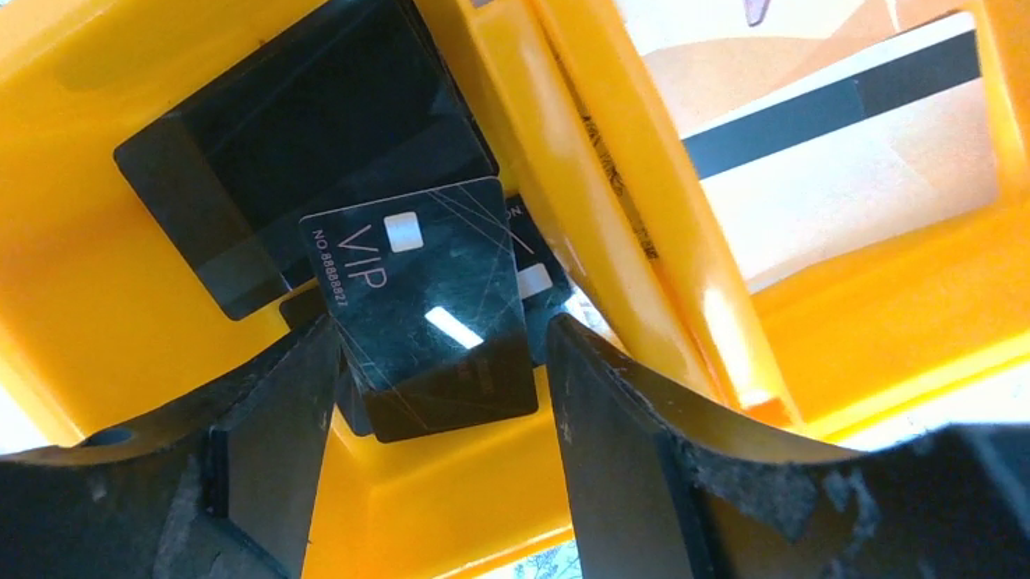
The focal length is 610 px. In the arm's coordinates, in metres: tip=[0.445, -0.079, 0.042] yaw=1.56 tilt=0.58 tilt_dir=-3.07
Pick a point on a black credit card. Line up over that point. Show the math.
Black credit card: pixel (411, 251)
Where the gripper would land: (441, 318)
Gap right in the picture: about -0.007 m
Gap up in the picture: about 0.017 m
Picture right, in the arm's axes = (cos(yaw), sin(yaw)) = (cos(1.56), sin(1.56)) = (0.011, 1.000)
Picture up, in the arm's axes = (-sin(yaw), cos(yaw)) = (-1.000, 0.011)
Move = gap right * picture right + gap up * picture up = -0.007 * (0.011, 1.000) + 0.017 * (-1.000, 0.011) = (-0.017, -0.007) m
Target = tip + move = (0.445, -0.079) + (-0.017, -0.007) = (0.428, -0.086) m
Distance to move = sqrt((-0.017)^2 + (-0.007)^2) = 0.018 m
Lined up already (within 0.02 m)? 0.018 < 0.02, so yes
